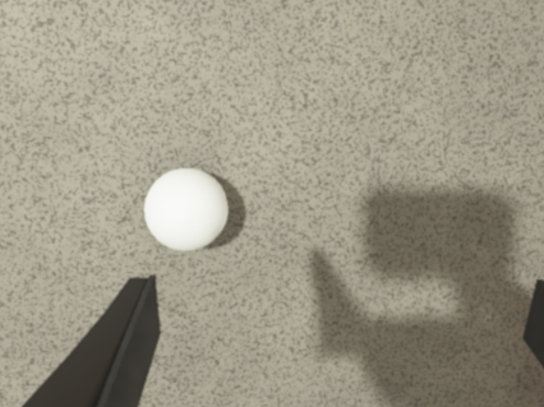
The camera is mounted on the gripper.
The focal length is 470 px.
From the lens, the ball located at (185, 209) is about 21.1 cm away.
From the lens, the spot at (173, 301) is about 26.2 cm away.
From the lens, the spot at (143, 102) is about 23.5 cm away.
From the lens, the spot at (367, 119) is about 25.3 cm away.
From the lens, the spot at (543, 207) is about 27.9 cm away.
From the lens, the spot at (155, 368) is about 26.9 cm away.
